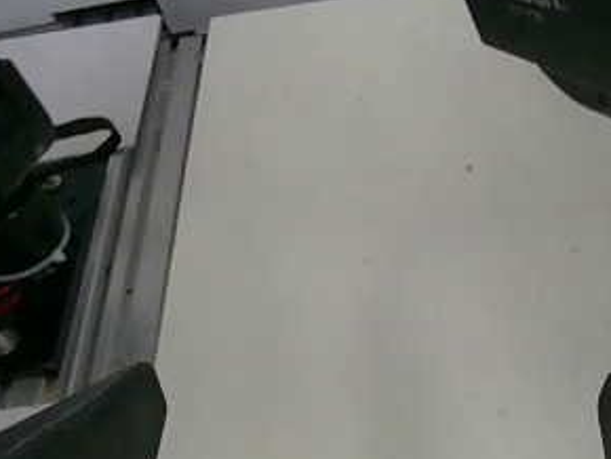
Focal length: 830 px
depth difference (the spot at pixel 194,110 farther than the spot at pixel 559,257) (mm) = 190
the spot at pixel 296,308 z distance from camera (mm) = 521
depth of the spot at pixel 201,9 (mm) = 821
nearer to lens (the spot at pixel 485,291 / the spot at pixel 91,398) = spot at pixel 91,398
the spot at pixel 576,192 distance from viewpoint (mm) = 537
